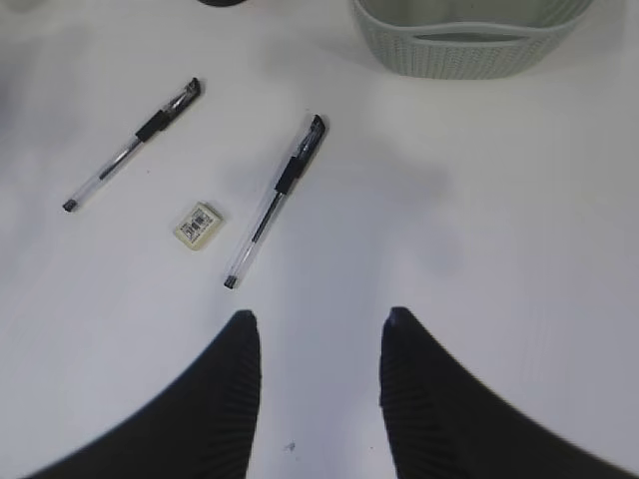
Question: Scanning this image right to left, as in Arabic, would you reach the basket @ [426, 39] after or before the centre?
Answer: Before

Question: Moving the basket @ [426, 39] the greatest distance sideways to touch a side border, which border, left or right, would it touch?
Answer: Left

